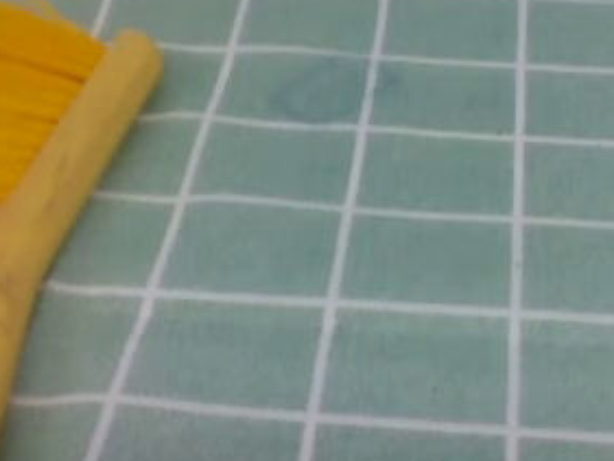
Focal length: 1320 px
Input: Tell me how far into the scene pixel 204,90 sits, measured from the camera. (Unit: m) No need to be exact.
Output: 0.43 m.
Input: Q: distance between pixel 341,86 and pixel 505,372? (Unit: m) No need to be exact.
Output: I get 0.13 m.
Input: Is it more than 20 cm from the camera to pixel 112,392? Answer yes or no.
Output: Yes.
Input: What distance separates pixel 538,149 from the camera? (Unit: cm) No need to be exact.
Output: About 40 cm.
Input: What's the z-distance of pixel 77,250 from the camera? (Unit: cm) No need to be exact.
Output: Pixel 77,250 sits about 37 cm away.
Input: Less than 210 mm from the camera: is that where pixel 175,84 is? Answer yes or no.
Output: No.
